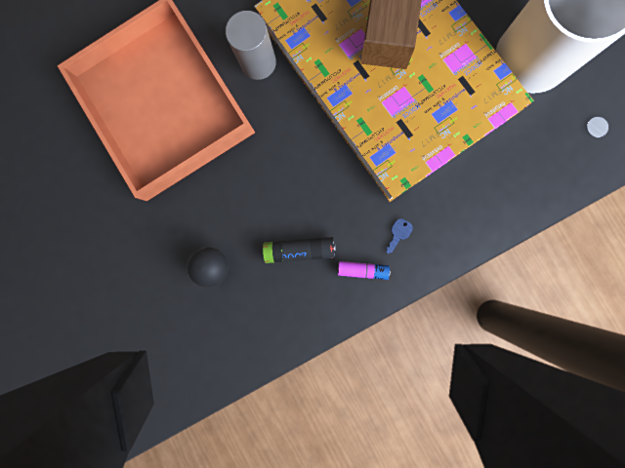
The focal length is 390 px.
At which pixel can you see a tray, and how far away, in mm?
(155, 99), 416 mm

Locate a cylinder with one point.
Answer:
[251, 44]

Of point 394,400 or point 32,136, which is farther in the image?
point 394,400

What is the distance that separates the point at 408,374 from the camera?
3.486ft

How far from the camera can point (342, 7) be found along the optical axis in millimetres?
387

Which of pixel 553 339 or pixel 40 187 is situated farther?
pixel 553 339

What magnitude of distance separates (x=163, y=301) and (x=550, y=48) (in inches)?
16.83

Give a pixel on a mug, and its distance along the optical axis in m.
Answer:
(552,46), 0.324 m

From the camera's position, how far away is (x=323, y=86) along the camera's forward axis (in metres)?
0.384

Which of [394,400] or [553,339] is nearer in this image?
[553,339]

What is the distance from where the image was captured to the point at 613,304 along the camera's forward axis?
104.4cm

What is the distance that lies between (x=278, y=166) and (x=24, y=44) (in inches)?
12.42

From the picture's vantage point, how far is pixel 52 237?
0.417 metres

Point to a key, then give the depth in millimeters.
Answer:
[399, 233], 394 millimeters

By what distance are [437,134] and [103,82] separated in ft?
1.166

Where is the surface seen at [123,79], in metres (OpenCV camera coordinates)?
(-0.203, -0.166, 0.419)

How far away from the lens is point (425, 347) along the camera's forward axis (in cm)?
106.4

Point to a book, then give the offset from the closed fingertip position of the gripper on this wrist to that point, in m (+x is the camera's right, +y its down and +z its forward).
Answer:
(397, 101), offset (0.085, -0.165, 0.278)

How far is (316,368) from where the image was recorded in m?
1.077

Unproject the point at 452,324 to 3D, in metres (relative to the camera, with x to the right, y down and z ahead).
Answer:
(0.382, 0.246, 1.064)

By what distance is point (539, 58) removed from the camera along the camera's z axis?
34.3 centimetres

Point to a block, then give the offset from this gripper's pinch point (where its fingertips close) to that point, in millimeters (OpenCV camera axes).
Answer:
(391,32), offset (71, -212, 239)

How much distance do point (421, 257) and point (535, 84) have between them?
0.201 metres
